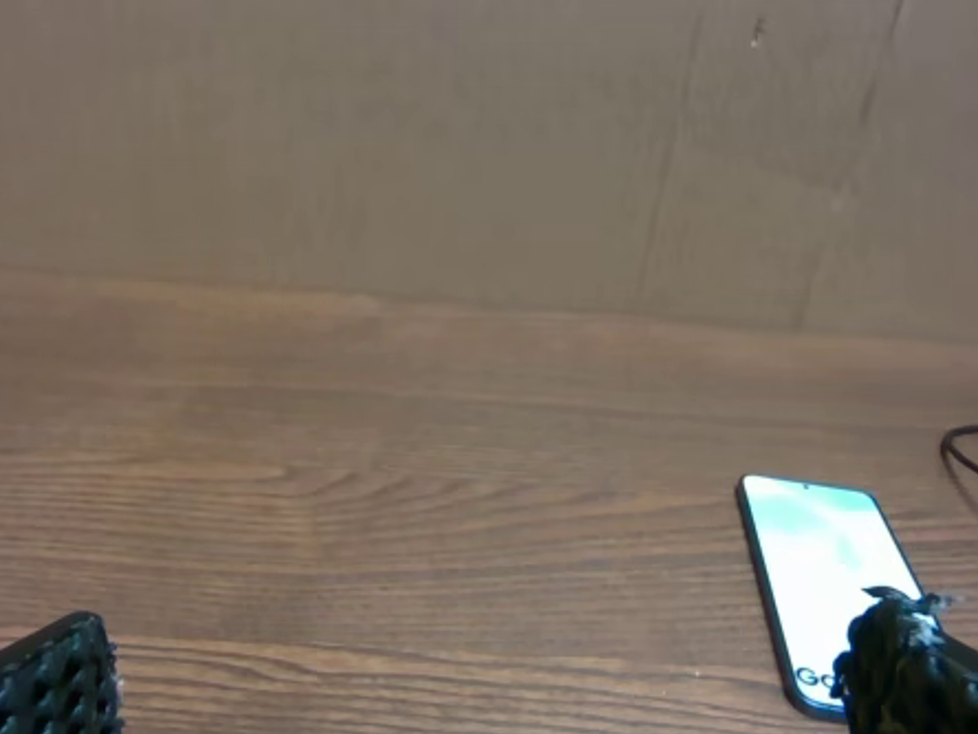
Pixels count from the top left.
The along-axis distance from the fingertips to the phone seen at (822, 543) works out to 8.9 inches.
